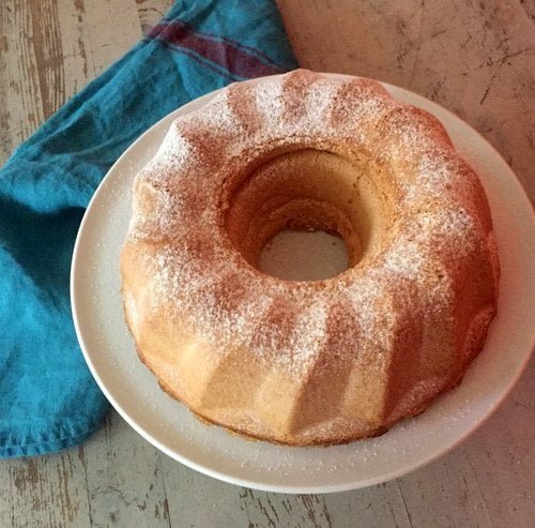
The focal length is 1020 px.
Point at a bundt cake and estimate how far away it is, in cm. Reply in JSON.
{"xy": [304, 323], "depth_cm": 61.4}
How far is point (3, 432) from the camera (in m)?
0.730
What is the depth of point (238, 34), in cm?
87.1
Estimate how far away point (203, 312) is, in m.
0.621
